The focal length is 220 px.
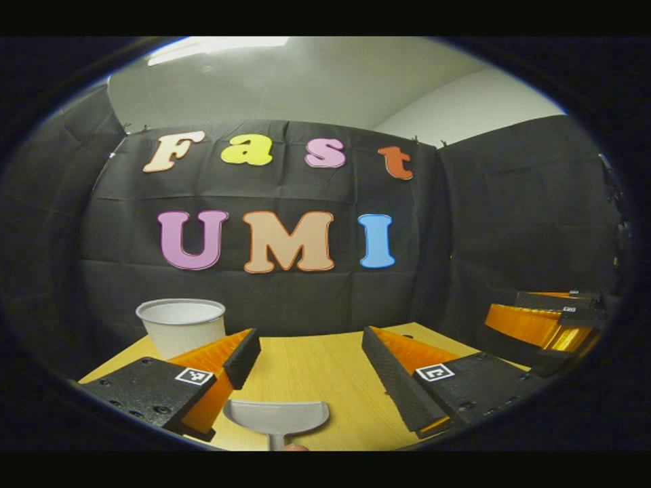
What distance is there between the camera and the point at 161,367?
57mm

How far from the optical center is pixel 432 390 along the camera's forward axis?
5.4 centimetres

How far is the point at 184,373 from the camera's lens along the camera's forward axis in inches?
2.29

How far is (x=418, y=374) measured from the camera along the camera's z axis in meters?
0.067

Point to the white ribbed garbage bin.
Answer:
(181, 327)

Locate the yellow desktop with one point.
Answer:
(315, 373)

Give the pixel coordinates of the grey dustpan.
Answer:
[276, 418]

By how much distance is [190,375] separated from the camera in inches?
2.29
